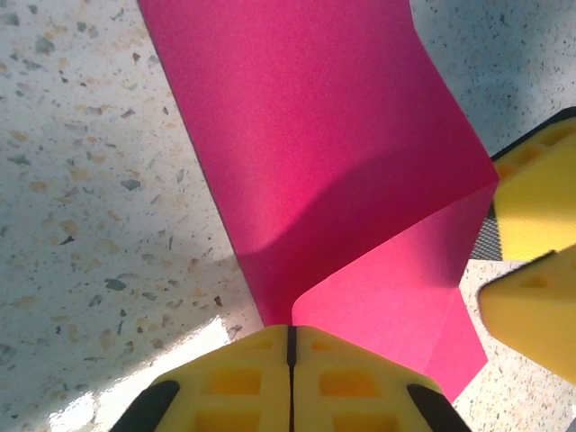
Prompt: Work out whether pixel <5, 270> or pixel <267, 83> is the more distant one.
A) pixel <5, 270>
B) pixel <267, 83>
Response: B)

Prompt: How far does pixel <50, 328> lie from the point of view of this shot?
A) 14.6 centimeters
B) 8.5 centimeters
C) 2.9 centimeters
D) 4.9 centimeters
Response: B)

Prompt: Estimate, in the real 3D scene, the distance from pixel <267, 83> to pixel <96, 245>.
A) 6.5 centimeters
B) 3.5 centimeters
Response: A)

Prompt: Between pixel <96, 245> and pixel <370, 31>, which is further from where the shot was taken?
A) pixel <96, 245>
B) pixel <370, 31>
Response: B)

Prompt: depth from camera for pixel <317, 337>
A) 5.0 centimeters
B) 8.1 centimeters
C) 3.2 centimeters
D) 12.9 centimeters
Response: B)

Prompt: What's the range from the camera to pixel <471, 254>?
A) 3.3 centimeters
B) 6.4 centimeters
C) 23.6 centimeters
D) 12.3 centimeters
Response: D)

